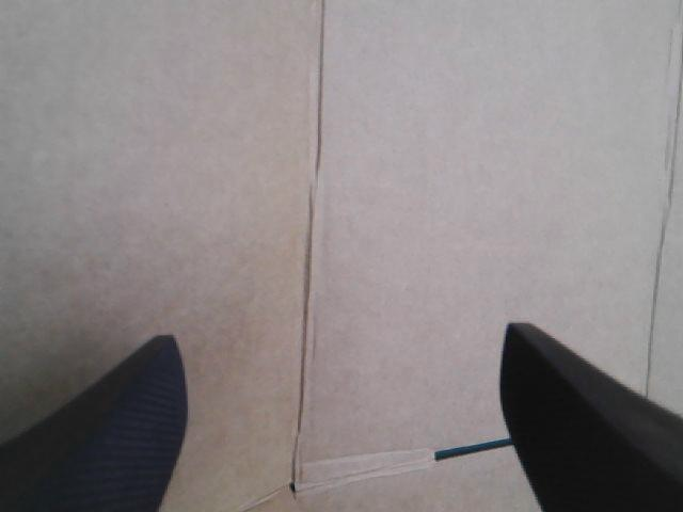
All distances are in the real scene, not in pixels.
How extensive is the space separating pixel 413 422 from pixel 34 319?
146 mm

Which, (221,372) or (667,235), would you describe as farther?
(667,235)

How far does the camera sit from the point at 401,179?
0.199 meters

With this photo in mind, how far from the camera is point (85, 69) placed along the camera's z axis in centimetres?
12.9

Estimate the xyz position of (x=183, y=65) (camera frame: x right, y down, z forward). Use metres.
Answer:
(-0.043, -0.046, 0.148)

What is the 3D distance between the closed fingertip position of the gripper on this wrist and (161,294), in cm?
6.0

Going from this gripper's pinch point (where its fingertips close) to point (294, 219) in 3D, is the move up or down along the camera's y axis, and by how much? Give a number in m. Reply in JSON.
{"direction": "up", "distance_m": 0.035}

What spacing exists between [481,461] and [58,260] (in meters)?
0.187

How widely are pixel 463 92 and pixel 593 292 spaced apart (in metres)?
0.113

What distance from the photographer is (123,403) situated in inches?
3.50

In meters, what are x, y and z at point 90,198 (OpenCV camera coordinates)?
(-0.061, -0.008, 0.132)

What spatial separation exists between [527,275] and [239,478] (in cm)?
14.0

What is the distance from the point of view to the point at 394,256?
20.2 cm

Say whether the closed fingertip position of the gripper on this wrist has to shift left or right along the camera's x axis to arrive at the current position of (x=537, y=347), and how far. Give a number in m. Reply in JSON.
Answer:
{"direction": "right", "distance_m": 0.037}

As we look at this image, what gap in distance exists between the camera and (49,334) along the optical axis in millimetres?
128

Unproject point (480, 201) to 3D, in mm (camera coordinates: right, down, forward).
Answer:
(58, -12, 214)

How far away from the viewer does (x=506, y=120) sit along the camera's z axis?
8.45 inches

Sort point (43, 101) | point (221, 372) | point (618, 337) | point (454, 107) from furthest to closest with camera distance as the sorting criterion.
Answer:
point (618, 337) > point (454, 107) > point (221, 372) > point (43, 101)

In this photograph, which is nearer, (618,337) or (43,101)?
(43,101)

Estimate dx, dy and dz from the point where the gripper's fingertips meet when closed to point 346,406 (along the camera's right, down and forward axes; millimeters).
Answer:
(2, 36, 80)

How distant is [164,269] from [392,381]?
0.338 ft

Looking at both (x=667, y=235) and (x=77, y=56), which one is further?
(x=667, y=235)

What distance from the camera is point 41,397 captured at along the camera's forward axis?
0.128 m

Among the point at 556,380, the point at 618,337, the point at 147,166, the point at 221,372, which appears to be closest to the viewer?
the point at 556,380

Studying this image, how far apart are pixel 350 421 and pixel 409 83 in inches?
5.10

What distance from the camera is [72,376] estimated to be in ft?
0.437

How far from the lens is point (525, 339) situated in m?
0.106
